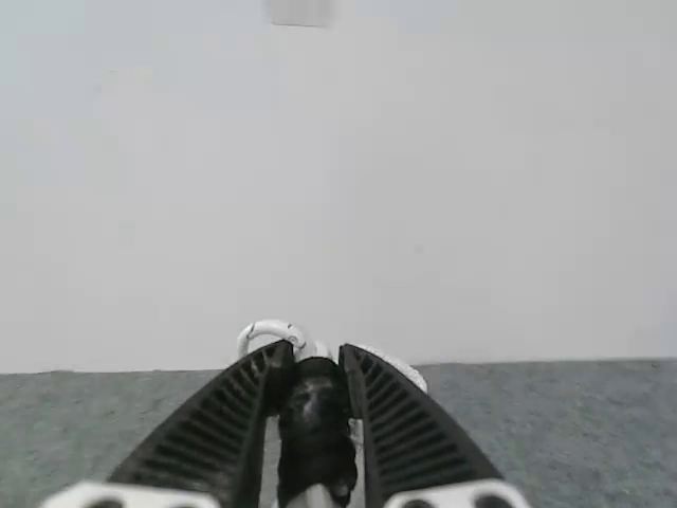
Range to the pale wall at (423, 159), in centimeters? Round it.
44
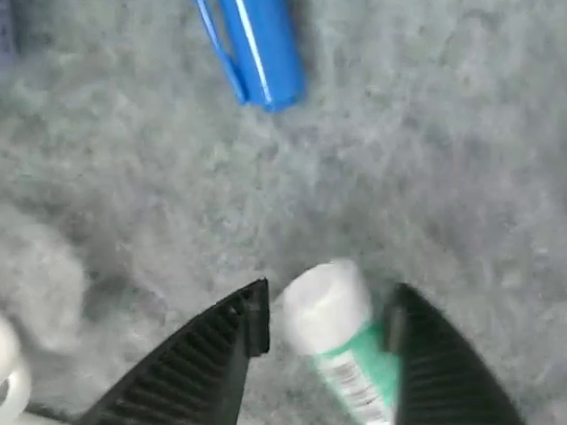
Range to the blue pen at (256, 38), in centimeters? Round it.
9
